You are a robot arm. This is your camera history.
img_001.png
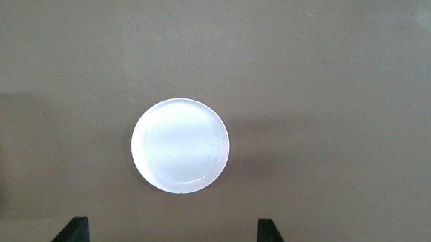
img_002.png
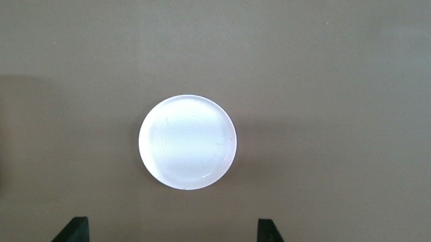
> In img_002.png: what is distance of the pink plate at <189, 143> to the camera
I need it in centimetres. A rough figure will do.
56 centimeters.
